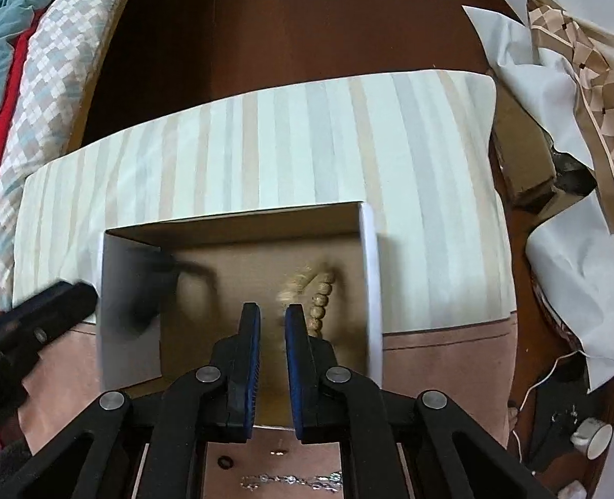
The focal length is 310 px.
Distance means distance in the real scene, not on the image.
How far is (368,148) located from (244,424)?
0.22m

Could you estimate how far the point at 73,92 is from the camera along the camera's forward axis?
37.5cm

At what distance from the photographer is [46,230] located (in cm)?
29.3

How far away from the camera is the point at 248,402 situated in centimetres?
7.4

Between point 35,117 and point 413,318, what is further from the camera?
point 35,117

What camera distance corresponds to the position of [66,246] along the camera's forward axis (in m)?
0.28

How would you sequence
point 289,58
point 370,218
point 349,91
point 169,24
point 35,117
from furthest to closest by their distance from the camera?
point 169,24, point 289,58, point 35,117, point 349,91, point 370,218

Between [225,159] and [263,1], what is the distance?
1.01 m

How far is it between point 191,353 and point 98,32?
629mm

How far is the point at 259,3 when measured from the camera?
85.5 cm

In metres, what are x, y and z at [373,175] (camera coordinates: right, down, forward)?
(0.052, -0.055, 0.230)

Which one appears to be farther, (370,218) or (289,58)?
(289,58)

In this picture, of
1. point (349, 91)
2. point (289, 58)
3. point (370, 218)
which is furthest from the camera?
point (289, 58)

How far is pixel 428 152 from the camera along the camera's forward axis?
0.737 feet

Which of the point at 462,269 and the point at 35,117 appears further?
the point at 35,117

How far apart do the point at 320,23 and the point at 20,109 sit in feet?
2.82

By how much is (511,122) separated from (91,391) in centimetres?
79.8

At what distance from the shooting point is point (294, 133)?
247mm

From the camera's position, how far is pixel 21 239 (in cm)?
30.2

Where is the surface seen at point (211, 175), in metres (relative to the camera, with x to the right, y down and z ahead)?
(-0.082, -0.064, 0.256)

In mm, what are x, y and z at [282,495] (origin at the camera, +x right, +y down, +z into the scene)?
(-13, 207, 202)

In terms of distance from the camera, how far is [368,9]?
0.77m
